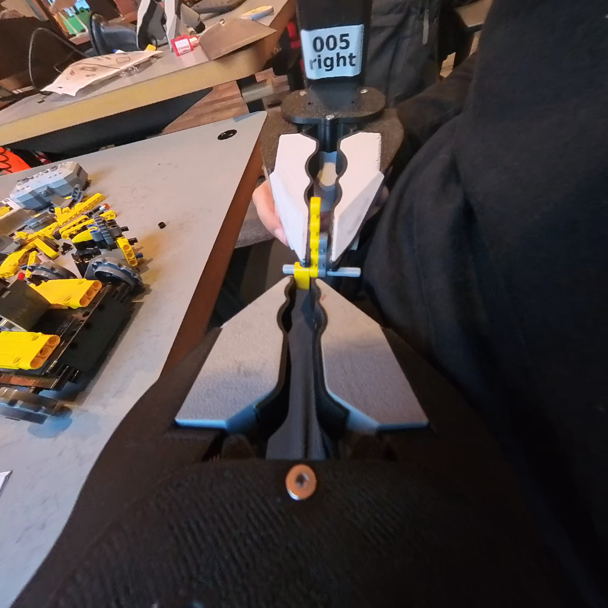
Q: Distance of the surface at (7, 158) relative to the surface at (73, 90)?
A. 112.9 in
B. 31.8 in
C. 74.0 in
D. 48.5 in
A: C. 74.0 in
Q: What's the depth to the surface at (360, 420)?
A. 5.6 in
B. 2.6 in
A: B. 2.6 in
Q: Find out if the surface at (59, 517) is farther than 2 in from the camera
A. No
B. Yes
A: B. Yes
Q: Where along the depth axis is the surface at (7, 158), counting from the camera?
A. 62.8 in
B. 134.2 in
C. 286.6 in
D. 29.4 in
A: A. 62.8 in
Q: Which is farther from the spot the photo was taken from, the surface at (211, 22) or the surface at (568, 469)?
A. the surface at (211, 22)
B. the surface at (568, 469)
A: A. the surface at (211, 22)
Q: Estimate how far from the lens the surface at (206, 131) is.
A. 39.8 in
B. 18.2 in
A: B. 18.2 in
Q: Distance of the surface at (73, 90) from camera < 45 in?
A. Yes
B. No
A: A. Yes
